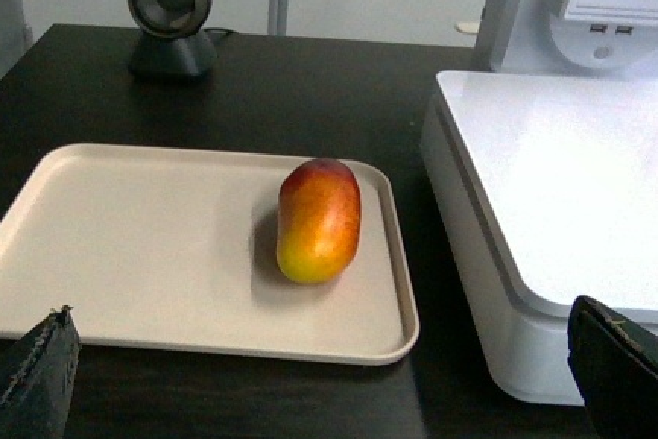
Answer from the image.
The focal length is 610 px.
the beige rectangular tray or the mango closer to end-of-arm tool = the mango
